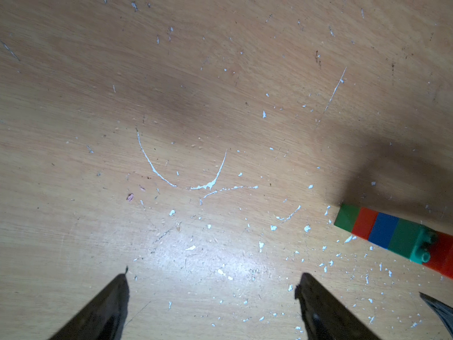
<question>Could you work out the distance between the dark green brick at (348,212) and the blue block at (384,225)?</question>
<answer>2.1 inches</answer>
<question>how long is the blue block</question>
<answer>Best guess, 1.2 inches.</answer>
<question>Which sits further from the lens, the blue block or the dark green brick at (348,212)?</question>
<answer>It would be the dark green brick.</answer>
